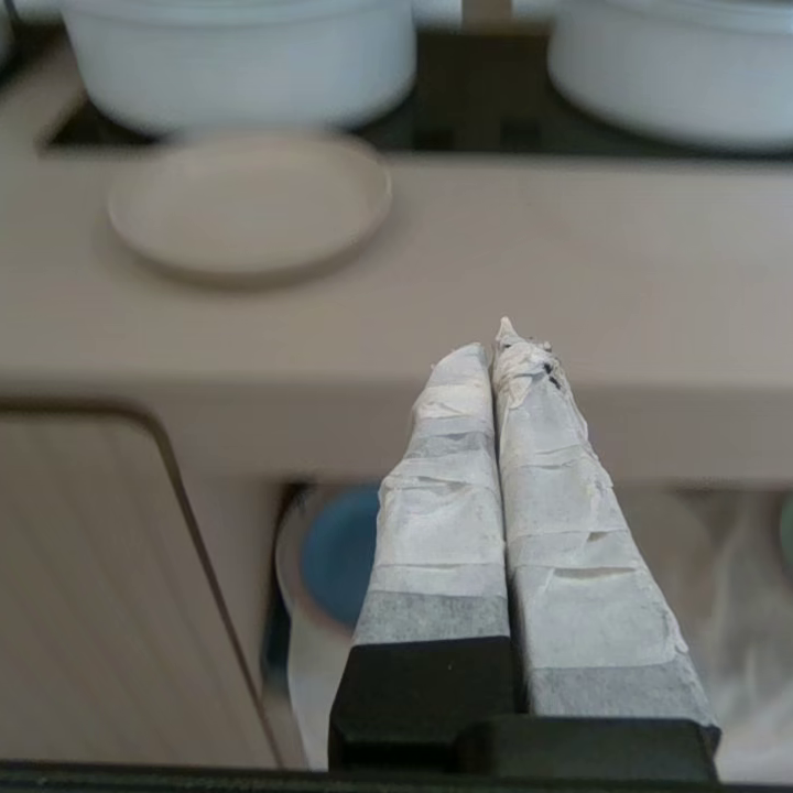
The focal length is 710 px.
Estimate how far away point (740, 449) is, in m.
0.453
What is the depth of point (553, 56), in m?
0.700
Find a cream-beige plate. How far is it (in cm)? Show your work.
Pixel: (250, 205)
Edge pixels: (109, 212), (390, 200)
Size in pixels = √((390 - 109)² + (212 - 200)²) = 281 px
Physical size ≈ 19.9 cm
Distance = focal length × physical size / size in pixels = 710 × 19.9 / 281 = 50.3 cm
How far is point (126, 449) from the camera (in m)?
0.436
